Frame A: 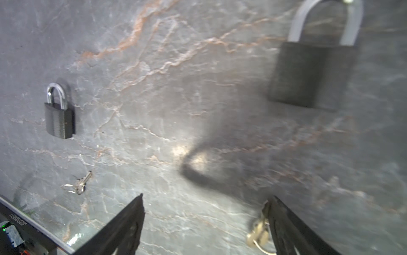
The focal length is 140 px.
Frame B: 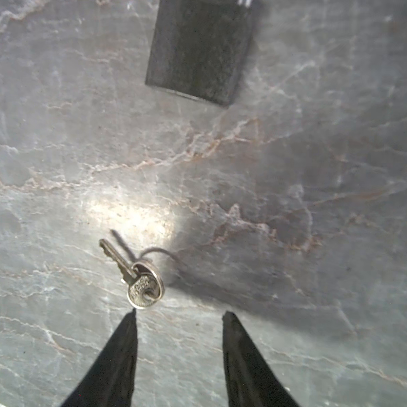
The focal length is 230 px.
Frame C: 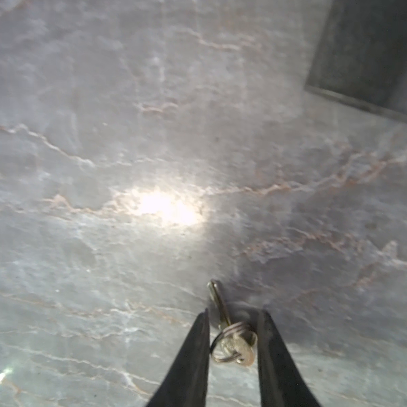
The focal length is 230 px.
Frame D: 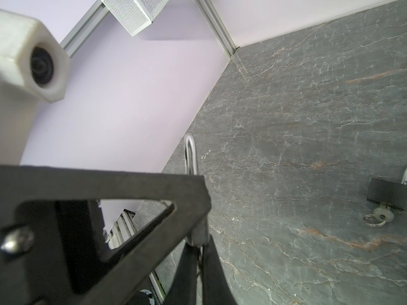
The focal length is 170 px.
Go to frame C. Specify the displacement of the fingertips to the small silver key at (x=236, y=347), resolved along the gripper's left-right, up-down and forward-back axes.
0.1 inches right, 0.4 inches down and 0.0 inches back
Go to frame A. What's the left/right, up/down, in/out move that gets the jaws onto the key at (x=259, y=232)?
1.5 inches right, 1.0 inches down and 0.1 inches back
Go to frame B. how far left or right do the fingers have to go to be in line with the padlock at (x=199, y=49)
0.3 inches right
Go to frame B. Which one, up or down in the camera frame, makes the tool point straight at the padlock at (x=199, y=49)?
up
